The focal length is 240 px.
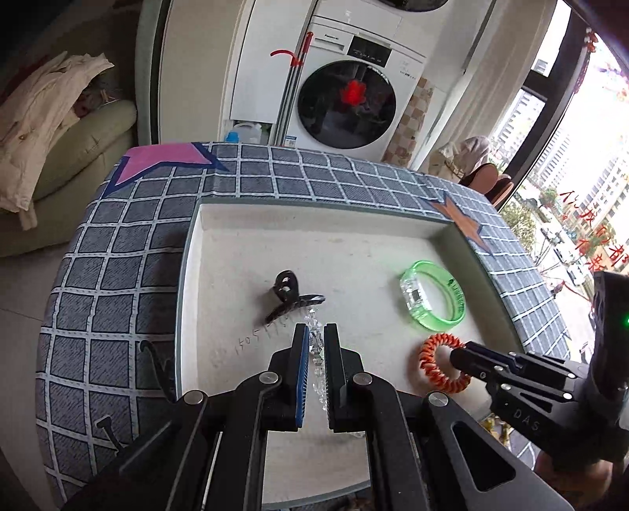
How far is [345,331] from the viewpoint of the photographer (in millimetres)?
205

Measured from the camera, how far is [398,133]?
1204mm

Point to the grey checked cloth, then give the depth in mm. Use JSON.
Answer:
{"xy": [118, 275], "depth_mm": 176}

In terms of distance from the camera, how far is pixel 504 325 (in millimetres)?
203

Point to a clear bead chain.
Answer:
(317, 346)

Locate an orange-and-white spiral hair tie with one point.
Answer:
[442,364]

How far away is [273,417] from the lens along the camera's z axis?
6.4cm

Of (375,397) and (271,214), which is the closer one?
(375,397)

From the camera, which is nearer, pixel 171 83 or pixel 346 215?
pixel 346 215

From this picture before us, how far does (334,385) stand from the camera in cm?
7.7

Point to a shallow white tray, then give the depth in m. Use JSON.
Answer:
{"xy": [252, 220], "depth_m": 0.232}

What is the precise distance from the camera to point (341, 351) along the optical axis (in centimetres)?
9.8

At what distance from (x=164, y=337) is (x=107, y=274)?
0.097 meters

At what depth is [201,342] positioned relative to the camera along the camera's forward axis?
167 millimetres

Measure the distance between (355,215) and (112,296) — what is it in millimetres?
263

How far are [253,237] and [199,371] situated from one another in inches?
5.48

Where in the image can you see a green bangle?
[433, 301]

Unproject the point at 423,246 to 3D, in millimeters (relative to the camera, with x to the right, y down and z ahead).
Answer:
(143, -30, 305)

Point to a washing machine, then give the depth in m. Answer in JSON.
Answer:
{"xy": [350, 106], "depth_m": 1.007}

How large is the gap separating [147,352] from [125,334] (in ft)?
0.090

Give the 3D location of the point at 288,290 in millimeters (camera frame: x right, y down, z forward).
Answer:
(-24, 18, 205)

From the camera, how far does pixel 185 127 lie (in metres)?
0.732
